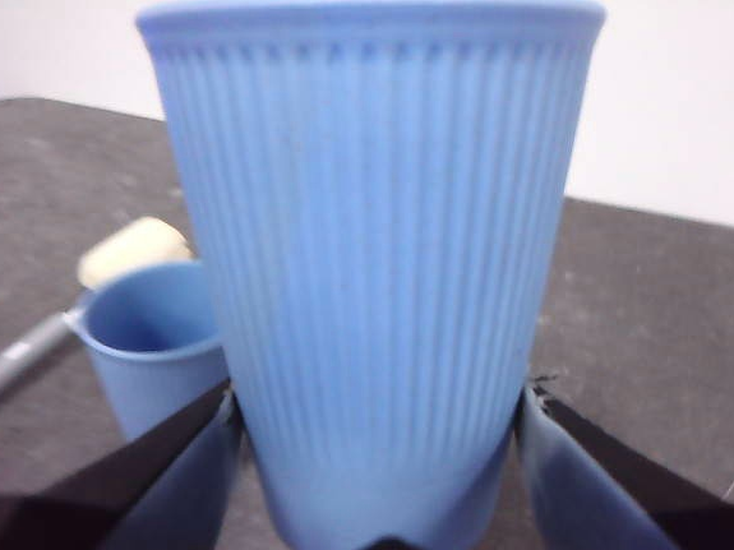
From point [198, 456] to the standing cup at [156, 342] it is 23.7 cm.
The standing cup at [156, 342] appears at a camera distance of 32.1 cm.
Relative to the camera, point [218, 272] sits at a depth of 9.2 cm.
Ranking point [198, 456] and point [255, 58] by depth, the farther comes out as point [198, 456].
